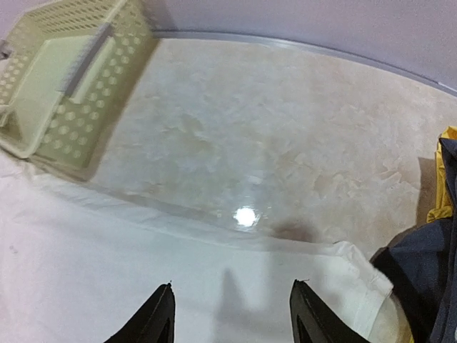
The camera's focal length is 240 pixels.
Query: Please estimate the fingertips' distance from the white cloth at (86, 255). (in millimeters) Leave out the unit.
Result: 193
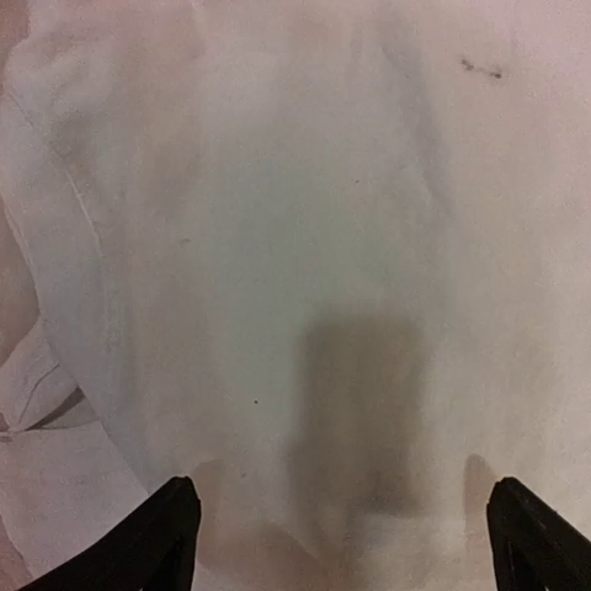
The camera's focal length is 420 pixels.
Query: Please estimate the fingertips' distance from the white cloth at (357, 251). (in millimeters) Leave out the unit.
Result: 74
